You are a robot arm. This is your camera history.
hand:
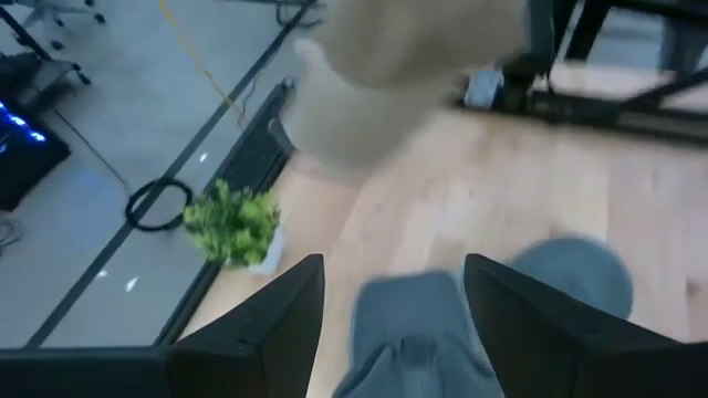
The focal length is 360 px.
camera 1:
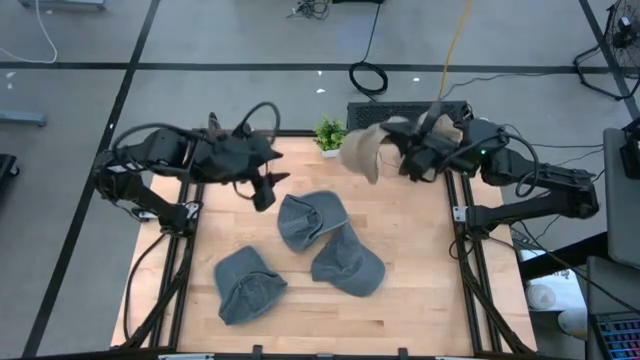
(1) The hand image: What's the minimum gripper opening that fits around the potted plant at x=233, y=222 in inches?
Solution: 4.5
